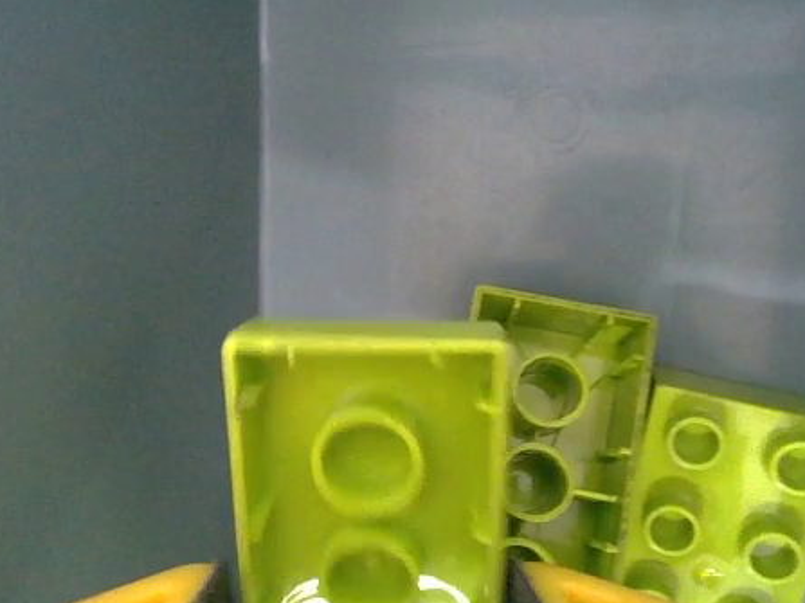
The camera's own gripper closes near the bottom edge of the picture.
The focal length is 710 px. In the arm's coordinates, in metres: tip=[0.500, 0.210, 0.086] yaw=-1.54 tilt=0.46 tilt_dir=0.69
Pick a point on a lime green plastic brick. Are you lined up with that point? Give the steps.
Lime green plastic brick: at (366, 441)
Going straight down, the gripper lands at: (364, 600)
Gap right in the picture ≈ 0.002 m
Gap up in the picture ≈ 0.023 m
Picture right, in the arm's axes = (cos(yaw), sin(yaw)) = (cos(-1.54), sin(-1.54)) = (0.031, -1.000)
Picture up, in the arm's axes = (-sin(yaw), cos(yaw)) = (1.000, 0.031)
Move = gap right × picture right + gap up × picture up = 0.002 × (0.031, -1.000) + 0.023 × (1.000, 0.031) = (0.023, -0.001) m
New position = tip + move = (0.500, 0.210) + (0.023, -0.001) = (0.523, 0.209) m
Distance to move = √(0.023² + (-0.001)²) = 0.023 m
Lined up (within 0.02 m)? 0.023 ≥ 0.02, so no
